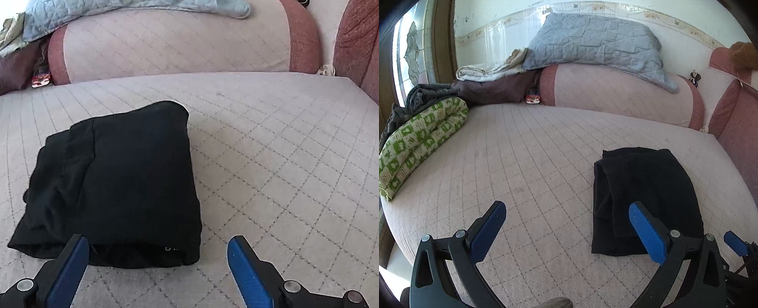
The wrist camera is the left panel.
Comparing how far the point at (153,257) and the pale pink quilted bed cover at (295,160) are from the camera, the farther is the pale pink quilted bed cover at (295,160).
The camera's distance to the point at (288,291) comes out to 6.9 cm.
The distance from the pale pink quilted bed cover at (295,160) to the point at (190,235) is 18.0 cm.
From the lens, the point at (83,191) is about 18.1 cm away.
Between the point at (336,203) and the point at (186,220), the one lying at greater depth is the point at (336,203).
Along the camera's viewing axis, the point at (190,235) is 16.8 cm out.
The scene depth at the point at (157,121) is 24.8 cm.
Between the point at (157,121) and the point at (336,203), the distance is 21.5 cm.
